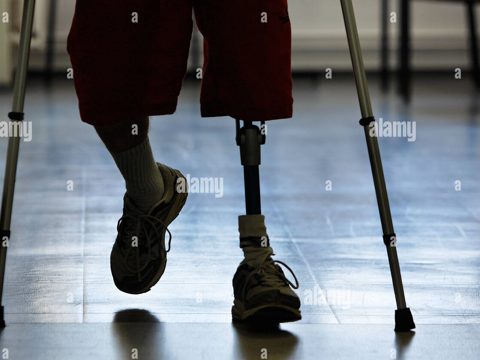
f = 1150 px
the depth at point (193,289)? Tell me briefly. 213 cm, roughly.
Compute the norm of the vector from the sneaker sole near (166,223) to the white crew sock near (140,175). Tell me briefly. It's about 12 cm.
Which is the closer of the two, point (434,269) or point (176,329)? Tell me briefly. That would be point (176,329).
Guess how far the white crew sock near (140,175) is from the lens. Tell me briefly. It's about 206 cm away.
